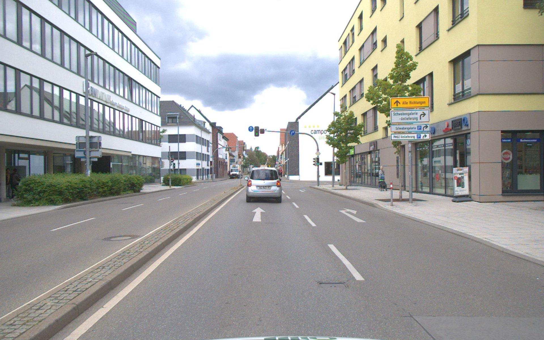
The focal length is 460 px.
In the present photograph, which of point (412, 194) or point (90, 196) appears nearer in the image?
point (90, 196)

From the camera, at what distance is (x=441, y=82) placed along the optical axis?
2254 centimetres

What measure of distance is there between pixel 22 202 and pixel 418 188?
2106 centimetres

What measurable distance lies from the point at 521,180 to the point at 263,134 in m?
31.4

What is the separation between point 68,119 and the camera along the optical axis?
3348 cm

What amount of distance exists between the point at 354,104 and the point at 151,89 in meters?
24.3

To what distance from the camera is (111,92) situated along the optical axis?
40618 mm

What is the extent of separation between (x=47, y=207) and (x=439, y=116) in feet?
62.8

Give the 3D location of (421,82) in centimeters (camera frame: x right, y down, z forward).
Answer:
(808, -453, 2554)

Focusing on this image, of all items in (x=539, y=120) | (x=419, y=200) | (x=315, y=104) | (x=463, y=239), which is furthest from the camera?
(x=315, y=104)

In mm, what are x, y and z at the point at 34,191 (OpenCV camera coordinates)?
(-11102, 1079, 21026)

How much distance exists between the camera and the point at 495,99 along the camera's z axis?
18529 mm

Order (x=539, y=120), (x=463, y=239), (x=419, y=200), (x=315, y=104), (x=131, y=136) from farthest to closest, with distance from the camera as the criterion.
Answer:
(x=315, y=104), (x=131, y=136), (x=419, y=200), (x=539, y=120), (x=463, y=239)

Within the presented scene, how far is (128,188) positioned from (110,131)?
1008 cm

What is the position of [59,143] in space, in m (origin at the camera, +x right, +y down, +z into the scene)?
(-12.50, -1.31, 26.43)

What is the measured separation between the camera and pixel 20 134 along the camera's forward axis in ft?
82.9

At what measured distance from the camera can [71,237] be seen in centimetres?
1093

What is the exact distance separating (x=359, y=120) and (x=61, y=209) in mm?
28804

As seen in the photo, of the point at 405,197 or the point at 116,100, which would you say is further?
the point at 116,100

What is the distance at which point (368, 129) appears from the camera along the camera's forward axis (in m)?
39.3

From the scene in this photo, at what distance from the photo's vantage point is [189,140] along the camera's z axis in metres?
77.2

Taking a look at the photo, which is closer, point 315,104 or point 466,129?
point 466,129

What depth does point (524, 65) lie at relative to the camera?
61.2 ft
